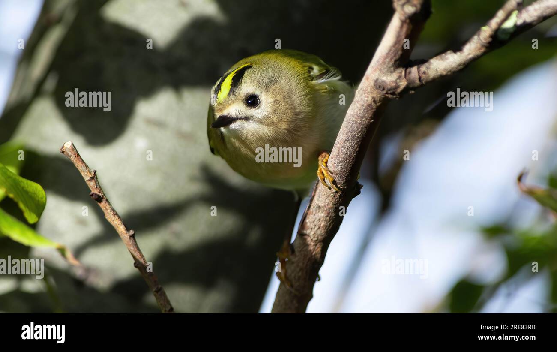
Query: Looking at the goldcrest bird, how wide is it? Reply in plain English.
Result: 5.0 cm wide.
Query: Tell me how far into the scene the goldcrest bird sits, measured from the camera. Reply in plain English.
Result: Approximately 27.6 cm.
